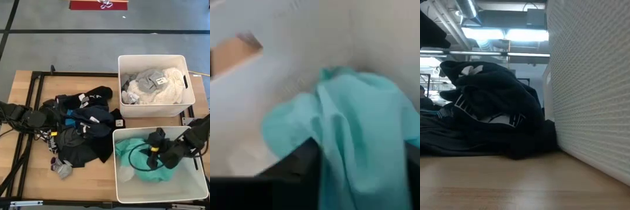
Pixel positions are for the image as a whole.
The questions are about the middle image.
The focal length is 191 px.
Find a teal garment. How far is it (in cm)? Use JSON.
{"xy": [361, 140], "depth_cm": 8.3}
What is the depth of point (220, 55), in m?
0.448
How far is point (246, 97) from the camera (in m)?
0.202
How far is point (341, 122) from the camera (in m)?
0.084
